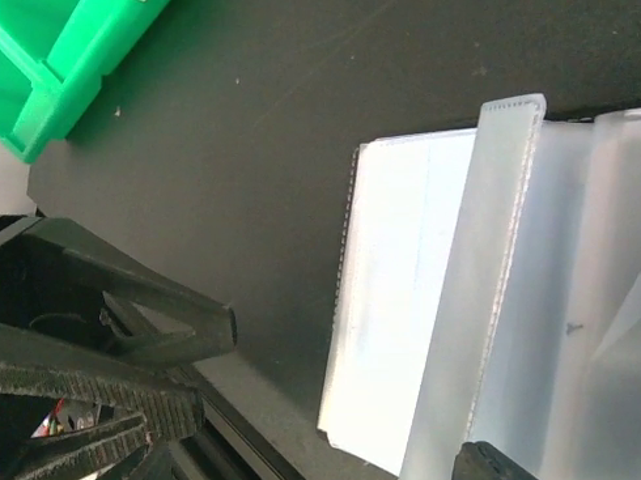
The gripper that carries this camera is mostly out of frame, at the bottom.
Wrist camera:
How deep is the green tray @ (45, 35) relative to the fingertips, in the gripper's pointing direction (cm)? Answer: The axial distance from the jaws to the green tray @ (45, 35) is 30.4 centimeters.
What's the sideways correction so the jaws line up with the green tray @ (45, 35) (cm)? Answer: The left/right displacement of the green tray @ (45, 35) relative to the tool tip is 17.8 centimeters to the left.
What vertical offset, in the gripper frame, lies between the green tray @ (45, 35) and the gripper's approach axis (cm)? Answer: In end-effector coordinates, the vertical delta from the gripper's pointing axis to the green tray @ (45, 35) is 7.8 centimeters up.
